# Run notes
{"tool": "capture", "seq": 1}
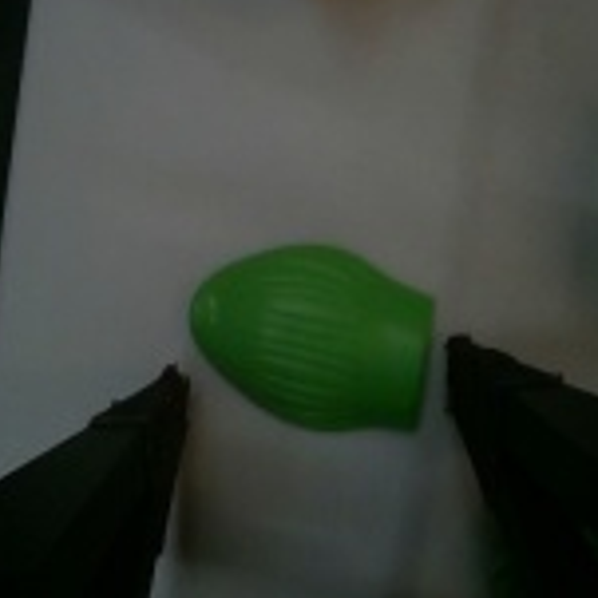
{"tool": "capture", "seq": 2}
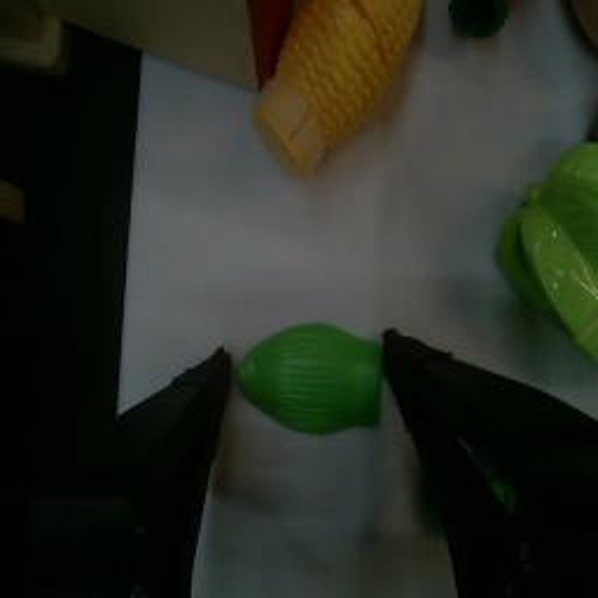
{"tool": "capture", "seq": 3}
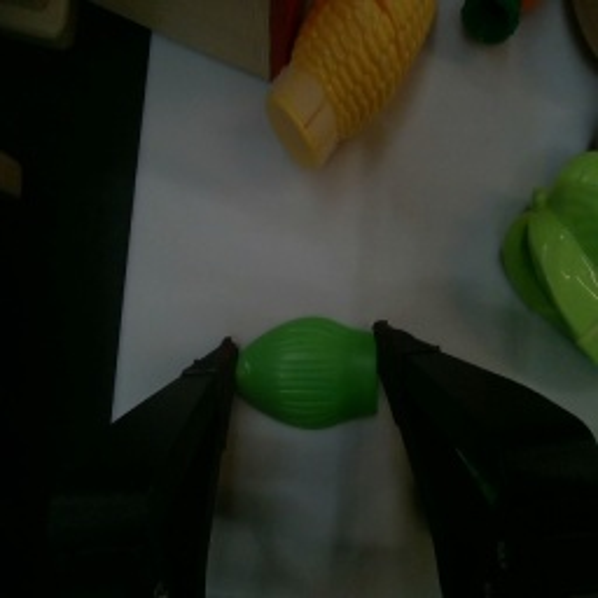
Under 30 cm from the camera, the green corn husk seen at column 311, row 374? yes
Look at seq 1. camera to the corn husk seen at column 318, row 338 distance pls around 13.8 cm
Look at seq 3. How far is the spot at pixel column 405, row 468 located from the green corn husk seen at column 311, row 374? around 4.8 cm
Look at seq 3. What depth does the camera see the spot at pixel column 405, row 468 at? around 14.2 cm
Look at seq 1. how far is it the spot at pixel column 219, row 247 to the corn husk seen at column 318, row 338 around 3.2 cm
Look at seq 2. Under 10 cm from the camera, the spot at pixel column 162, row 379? no
